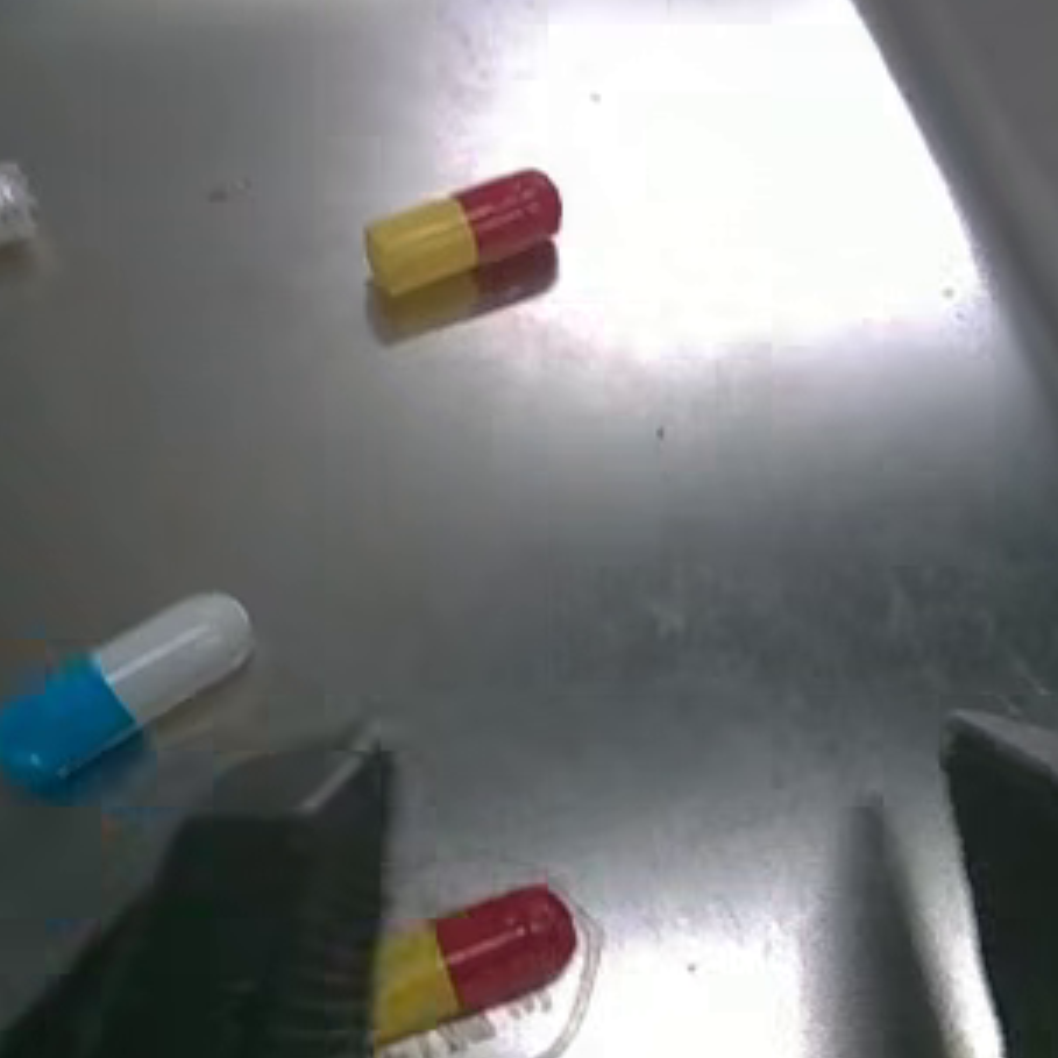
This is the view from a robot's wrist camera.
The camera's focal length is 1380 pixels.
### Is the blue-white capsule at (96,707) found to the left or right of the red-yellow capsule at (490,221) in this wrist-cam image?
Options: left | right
left

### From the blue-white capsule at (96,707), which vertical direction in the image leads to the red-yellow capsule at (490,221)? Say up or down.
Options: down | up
up

